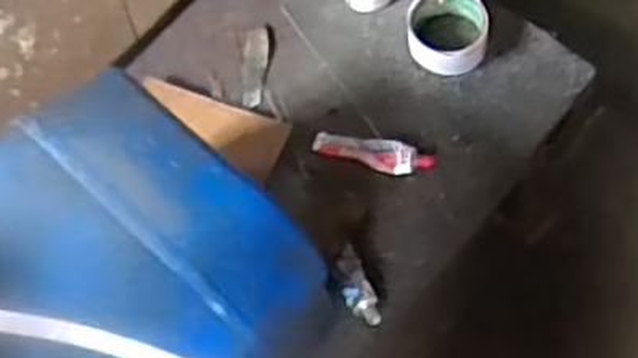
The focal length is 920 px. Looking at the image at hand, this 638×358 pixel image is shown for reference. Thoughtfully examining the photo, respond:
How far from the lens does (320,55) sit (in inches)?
39.69

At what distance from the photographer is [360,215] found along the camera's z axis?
0.902m

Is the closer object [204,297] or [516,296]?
[204,297]

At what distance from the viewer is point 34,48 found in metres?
1.037

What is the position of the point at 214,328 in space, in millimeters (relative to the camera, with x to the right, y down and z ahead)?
(-73, 105, 667)

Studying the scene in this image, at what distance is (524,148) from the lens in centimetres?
91.5

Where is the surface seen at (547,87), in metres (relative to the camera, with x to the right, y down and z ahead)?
(0.238, -0.095, 0.941)

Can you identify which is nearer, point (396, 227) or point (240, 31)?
point (396, 227)

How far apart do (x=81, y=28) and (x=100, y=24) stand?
0.069ft

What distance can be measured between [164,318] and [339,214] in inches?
10.87

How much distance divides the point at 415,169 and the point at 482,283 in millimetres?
474

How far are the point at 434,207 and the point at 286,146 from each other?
0.168 metres

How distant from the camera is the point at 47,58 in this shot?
1.029 meters

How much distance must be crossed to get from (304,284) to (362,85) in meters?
0.321

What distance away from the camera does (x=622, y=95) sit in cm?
146.8

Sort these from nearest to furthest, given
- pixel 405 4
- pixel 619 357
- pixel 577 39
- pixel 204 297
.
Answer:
pixel 204 297, pixel 405 4, pixel 619 357, pixel 577 39

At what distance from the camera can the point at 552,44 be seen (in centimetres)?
97.1

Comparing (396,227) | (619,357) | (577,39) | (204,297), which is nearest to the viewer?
(204,297)

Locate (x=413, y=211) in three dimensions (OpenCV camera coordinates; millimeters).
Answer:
(94, 32, 914)

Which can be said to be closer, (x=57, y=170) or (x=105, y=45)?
(x=57, y=170)

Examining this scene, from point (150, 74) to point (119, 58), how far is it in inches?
1.53

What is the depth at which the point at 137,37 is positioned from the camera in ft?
3.399

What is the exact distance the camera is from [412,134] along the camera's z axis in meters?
0.936
